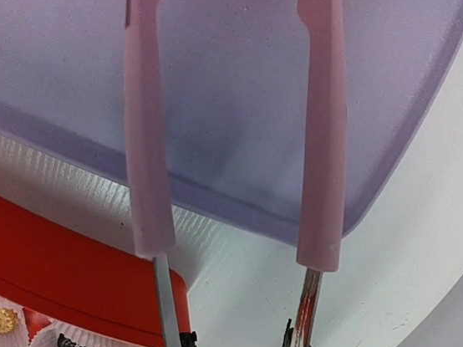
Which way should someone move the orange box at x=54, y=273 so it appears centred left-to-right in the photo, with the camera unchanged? right
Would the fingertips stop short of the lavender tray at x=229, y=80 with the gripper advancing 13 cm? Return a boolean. False
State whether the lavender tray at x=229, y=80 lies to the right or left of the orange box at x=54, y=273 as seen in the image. right
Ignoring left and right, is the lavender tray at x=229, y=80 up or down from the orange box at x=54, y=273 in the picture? up
